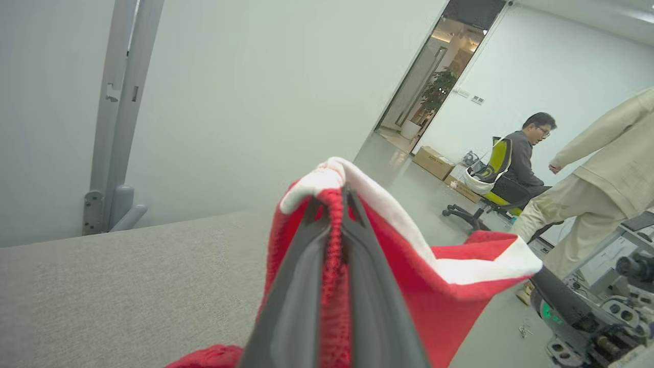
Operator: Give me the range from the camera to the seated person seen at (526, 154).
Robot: about 206 cm
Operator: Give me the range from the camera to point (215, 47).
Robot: about 58 cm
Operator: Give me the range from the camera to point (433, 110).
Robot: about 417 cm
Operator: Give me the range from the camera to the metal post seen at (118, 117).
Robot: about 52 cm
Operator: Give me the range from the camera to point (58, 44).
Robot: about 39 cm
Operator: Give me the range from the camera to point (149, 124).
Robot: about 58 cm
